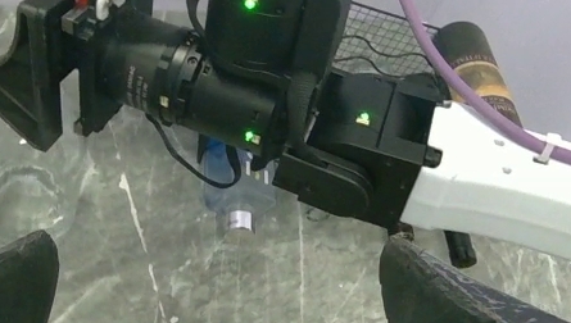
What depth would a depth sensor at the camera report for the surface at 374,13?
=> around 100.7 centimetres
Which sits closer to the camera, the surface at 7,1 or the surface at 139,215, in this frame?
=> the surface at 139,215
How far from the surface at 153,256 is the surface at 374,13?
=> around 64.1 centimetres
